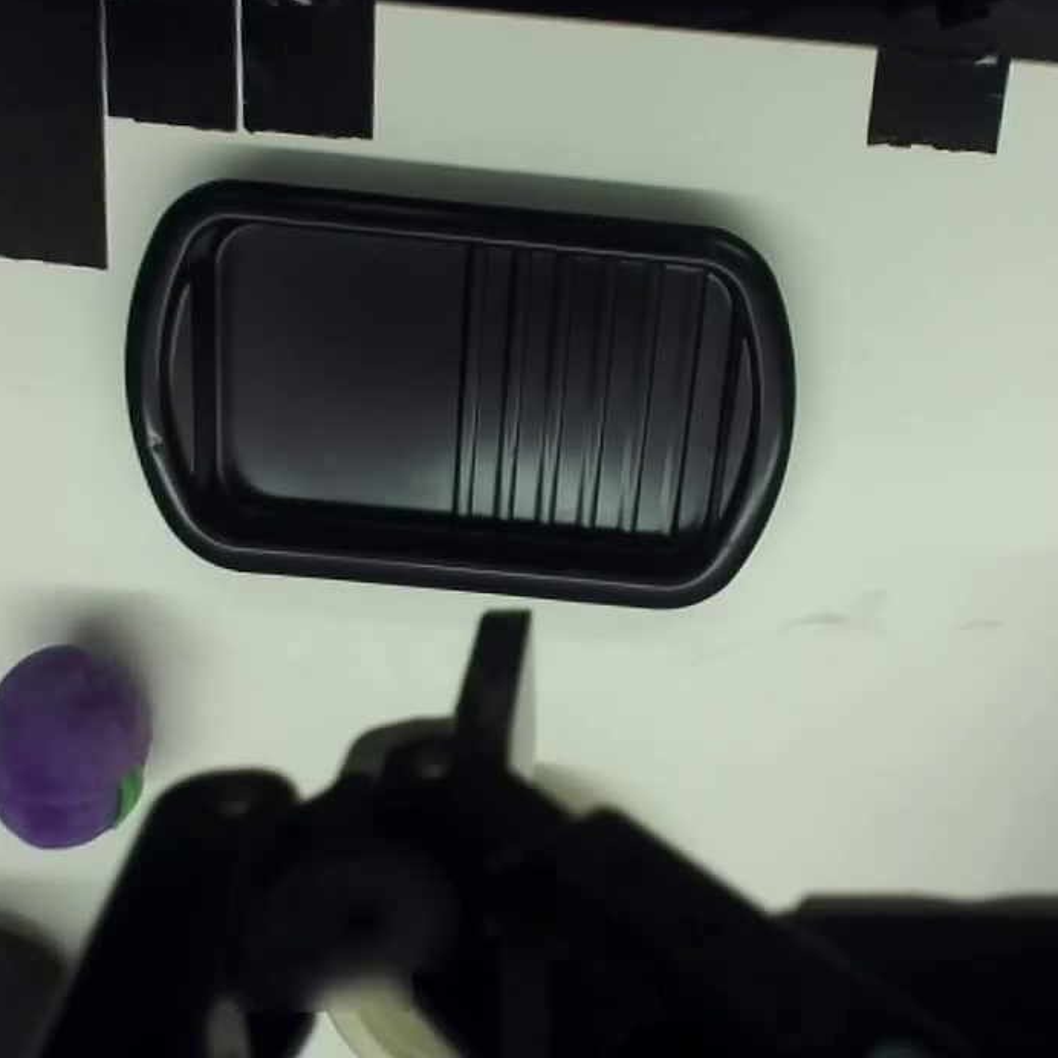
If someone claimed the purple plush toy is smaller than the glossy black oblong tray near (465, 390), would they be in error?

No

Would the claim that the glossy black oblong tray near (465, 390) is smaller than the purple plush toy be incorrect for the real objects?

Yes

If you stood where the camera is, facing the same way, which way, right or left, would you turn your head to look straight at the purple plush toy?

Left

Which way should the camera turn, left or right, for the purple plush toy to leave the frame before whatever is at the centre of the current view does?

Right

